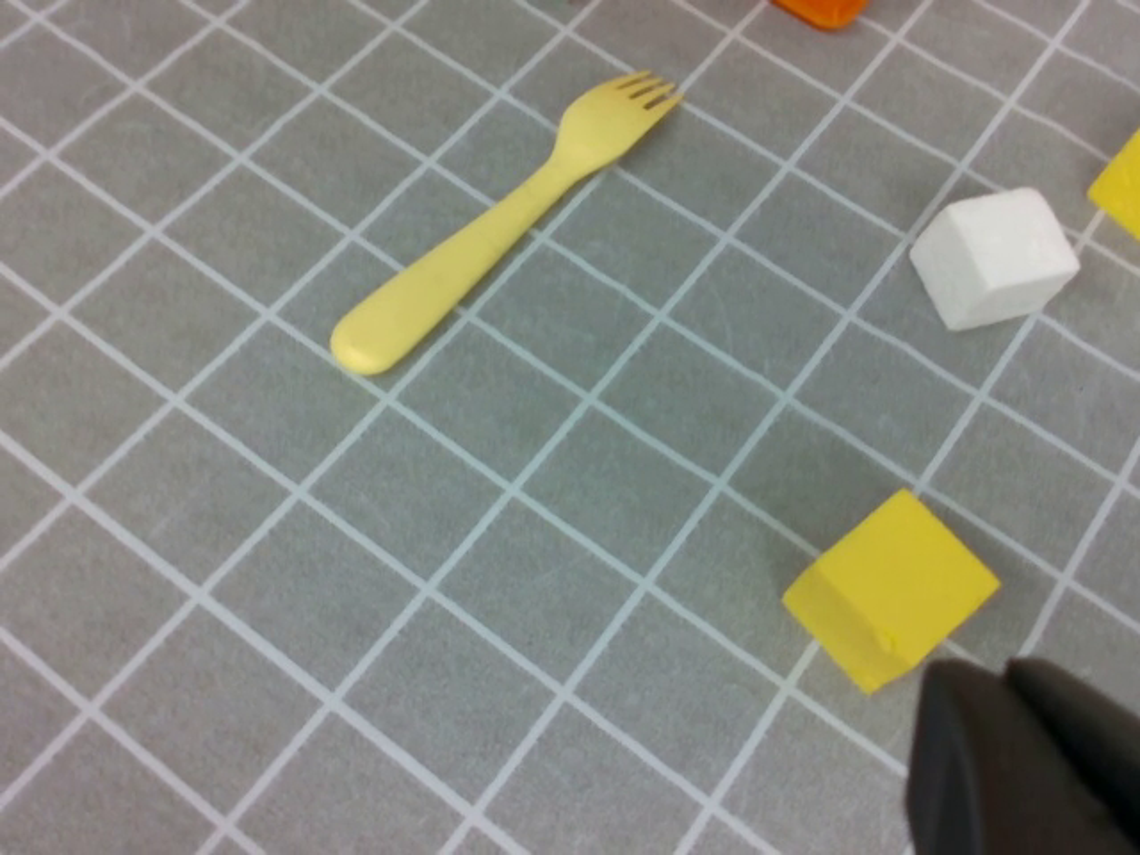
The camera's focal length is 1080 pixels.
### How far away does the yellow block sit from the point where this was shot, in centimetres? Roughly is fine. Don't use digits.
Thirty centimetres.

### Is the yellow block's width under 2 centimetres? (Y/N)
N.

